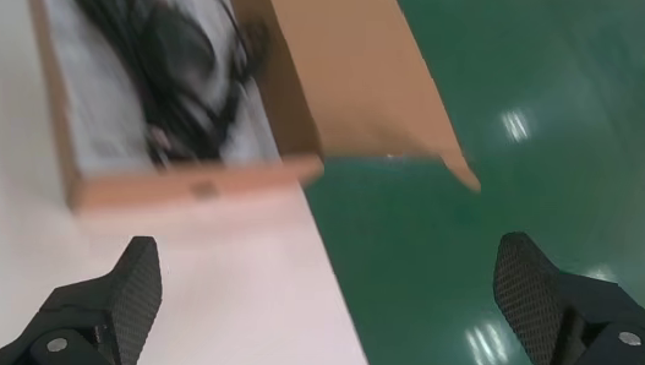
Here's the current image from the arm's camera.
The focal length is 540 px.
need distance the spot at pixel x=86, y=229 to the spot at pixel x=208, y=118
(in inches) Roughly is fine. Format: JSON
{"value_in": 5}
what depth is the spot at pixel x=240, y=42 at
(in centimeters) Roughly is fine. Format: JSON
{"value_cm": 45}
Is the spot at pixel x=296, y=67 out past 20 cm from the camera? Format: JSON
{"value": true}
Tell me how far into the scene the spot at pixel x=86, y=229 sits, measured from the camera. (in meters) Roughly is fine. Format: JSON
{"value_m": 0.34}
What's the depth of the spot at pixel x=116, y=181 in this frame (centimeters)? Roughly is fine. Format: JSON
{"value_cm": 32}
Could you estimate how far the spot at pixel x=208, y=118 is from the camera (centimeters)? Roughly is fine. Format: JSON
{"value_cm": 40}
